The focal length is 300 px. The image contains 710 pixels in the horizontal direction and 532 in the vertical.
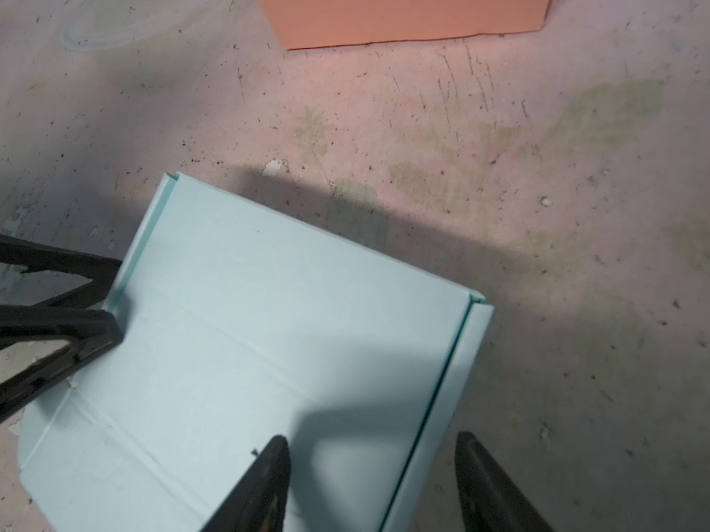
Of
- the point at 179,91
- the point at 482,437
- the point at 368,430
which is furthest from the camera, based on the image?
the point at 179,91

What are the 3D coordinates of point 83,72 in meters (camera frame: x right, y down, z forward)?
(-0.231, -0.155, 0.277)

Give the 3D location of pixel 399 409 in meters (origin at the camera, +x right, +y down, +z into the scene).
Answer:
(0.014, 0.041, 0.090)

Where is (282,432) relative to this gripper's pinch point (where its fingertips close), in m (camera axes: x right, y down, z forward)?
(-0.028, -0.001, 0.008)

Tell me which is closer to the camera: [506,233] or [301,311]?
[301,311]

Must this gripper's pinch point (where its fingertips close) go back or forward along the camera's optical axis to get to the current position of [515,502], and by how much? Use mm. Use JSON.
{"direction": "back", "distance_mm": 29}

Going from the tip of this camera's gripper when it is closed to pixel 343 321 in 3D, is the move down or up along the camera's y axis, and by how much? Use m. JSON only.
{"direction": "up", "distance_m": 0.036}

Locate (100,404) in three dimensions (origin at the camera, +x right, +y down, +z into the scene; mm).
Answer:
(-106, 55, 129)

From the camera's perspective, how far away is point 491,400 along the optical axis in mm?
119

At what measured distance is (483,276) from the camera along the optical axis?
0.13 metres

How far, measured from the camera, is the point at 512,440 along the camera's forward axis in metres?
0.11

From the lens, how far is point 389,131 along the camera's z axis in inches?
6.41

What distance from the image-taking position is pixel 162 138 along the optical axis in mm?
224

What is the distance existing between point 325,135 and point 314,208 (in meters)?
0.04

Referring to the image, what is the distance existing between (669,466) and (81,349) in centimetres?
22.7

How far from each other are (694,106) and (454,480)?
17.5cm

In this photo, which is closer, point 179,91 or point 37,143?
point 179,91

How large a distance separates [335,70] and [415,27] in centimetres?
5.0

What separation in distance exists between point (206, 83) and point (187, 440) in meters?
0.21

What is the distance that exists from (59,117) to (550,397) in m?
0.40

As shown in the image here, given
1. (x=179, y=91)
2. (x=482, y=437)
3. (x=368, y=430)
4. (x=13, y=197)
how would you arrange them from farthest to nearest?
(x=13, y=197) → (x=179, y=91) → (x=482, y=437) → (x=368, y=430)

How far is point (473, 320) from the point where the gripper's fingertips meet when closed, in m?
0.05

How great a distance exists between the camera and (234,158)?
19.6cm

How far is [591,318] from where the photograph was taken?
114 mm

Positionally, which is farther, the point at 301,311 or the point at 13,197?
the point at 13,197

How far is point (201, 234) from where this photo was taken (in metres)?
0.14

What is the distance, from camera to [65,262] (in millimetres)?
160
